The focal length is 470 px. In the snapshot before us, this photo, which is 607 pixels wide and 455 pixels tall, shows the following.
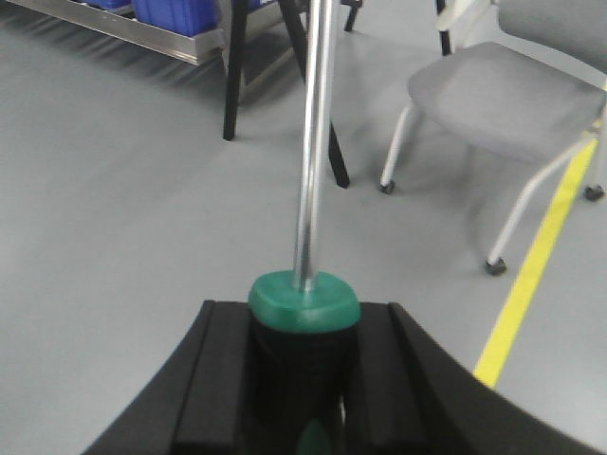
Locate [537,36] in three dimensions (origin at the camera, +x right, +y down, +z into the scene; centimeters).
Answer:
(70.1, -52.6, 143.1)

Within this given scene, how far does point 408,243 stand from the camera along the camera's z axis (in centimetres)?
153.1

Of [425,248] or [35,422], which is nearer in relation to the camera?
[35,422]

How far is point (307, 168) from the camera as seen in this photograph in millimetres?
113

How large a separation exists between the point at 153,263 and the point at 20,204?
618 millimetres

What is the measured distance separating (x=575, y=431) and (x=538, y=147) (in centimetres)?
69.1

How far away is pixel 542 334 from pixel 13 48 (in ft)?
9.159

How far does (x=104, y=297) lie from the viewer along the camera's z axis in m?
1.446

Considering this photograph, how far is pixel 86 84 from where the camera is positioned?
2262 mm

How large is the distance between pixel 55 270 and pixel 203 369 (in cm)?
163.7

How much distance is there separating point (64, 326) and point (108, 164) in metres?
0.713

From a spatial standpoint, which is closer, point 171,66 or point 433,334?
point 433,334

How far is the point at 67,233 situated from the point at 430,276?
1215mm

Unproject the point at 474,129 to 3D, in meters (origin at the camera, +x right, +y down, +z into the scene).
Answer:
(0.443, -0.212, 1.232)

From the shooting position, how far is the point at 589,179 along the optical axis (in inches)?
63.64

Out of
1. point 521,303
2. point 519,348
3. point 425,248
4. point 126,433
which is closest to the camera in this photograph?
point 126,433

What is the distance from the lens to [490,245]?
1510 mm

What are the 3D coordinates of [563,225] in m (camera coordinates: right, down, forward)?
(0.851, 0.047, 1.557)

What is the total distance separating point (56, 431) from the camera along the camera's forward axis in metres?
1.186

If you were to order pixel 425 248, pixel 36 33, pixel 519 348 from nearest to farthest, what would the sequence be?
pixel 519 348, pixel 425 248, pixel 36 33

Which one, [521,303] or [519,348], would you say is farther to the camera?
[521,303]

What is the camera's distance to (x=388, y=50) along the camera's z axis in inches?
92.51

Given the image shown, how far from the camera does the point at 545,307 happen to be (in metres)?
1.357
